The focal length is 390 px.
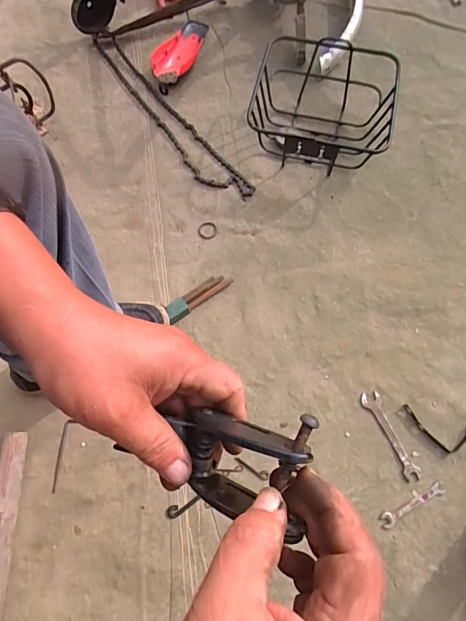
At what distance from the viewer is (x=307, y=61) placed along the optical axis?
0.830 m

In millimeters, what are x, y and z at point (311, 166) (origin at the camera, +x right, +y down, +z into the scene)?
(156, -288, 790)

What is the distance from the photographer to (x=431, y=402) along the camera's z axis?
2.167 ft

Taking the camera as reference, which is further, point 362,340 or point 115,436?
point 362,340

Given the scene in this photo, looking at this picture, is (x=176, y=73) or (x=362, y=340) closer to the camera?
(x=362, y=340)

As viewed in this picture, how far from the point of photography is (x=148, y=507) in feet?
2.037

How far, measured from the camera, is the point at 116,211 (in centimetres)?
78.1

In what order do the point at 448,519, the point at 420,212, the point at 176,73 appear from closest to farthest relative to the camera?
1. the point at 448,519
2. the point at 420,212
3. the point at 176,73

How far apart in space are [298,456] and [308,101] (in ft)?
2.642

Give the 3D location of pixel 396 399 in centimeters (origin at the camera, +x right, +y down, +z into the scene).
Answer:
(27.7, 15.1, 66.6)

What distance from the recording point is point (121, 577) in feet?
1.938

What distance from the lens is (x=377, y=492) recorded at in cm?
62.4

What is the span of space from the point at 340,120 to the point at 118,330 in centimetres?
77.6

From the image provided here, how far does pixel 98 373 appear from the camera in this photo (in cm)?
21.0

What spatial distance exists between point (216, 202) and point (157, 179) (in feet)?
0.434

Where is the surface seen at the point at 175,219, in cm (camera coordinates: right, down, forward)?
(-11.3, -18.0, 77.6)

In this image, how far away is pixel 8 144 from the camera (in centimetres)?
29.7

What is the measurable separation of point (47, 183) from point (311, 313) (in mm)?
486

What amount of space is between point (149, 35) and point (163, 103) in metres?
0.207

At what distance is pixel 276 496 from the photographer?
19.5cm

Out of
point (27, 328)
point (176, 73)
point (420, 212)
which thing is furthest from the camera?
point (176, 73)

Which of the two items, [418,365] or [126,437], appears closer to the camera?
[126,437]

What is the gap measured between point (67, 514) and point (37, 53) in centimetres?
97.7
